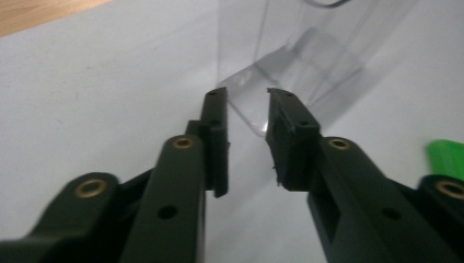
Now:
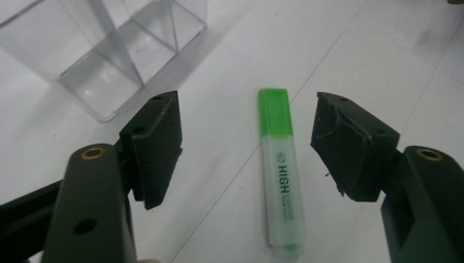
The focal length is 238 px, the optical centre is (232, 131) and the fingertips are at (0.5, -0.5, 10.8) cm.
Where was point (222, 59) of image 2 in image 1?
[382, 100]
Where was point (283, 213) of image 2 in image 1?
out of view
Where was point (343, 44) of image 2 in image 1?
out of view
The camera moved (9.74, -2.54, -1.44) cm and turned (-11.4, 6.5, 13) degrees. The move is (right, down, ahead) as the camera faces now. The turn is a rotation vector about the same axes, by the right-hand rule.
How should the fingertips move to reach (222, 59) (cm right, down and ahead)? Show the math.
Same point in image 1: (382, 100)
Lens distortion: small
Corrected for the turn = (382, 100) rotated by (11.4, -6.5, -13) degrees = (338, 23)
Disparity in x = 338 - 222 = 116 px
Pixels from centre = 338 - 232 = 106 px
Depth = (focal length × move right - pixels from centre × move ahead) / disparity = (238 × 9.74 - 106 × (-1.44)) / 116 = (2318.12 - (-152.64)) / 116 = 2470.76 / 116 = 21.3 cm
Right of the camera = (x - centre x) × depth / focal length = (222 - 232) × 21.3 / 238 = -0.9 cm
Down from the camera = (y - centre y) × depth / focal length = (59 - 131) × 21.3 / 238 = -6.4 cm
Offset = (right, down, depth) - fingertips = (-0.9, -6.4, 21.3) - (0.5, -0.5, 10.8) = (-1.4, -5.9, 10.5) cm
Between the fingers? no
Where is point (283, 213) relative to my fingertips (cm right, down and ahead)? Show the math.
Same point in image 1: out of view, so can't triangulate
Estimated depth ≈ 16.1 cm
Right of the camera = (x - centre x) × depth / focal length = (283 - 232) × 16.1 / 238 = 3.5 cm
Down from the camera = (y - centre y) × depth / focal length = (213 - 131) × 16.1 / 238 = 5.5 cm
Offset = (right, down, depth) - fingertips = (3.5, 5.5, 16.1) - (0.5, -0.5, 10.8) = (3.0, 6.0, 5.3) cm
Between the fingers? no
